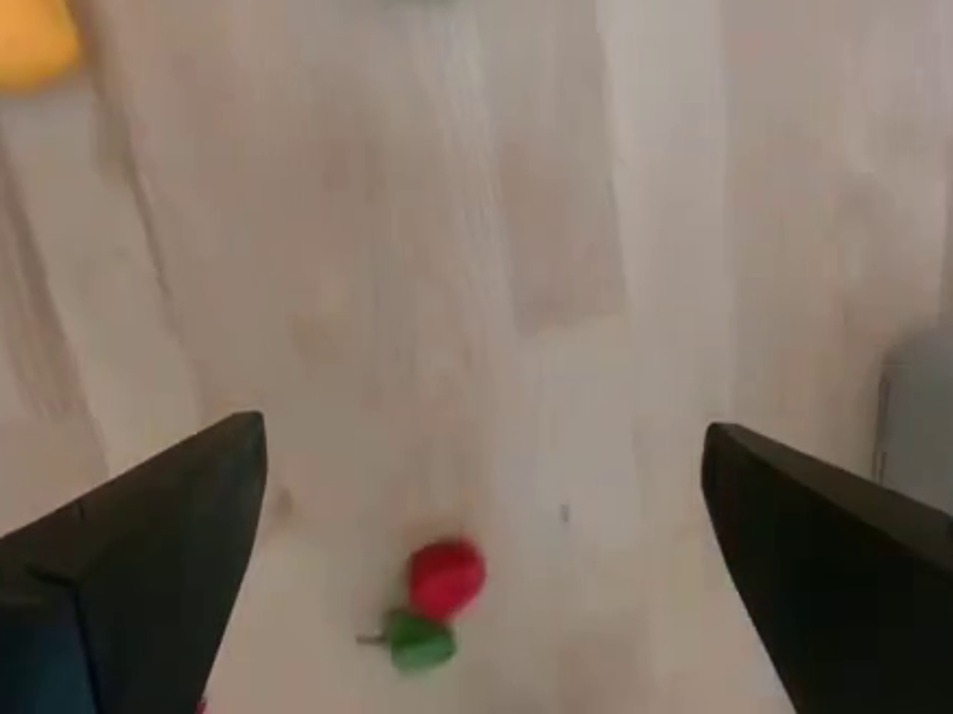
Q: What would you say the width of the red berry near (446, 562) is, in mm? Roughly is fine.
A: 34
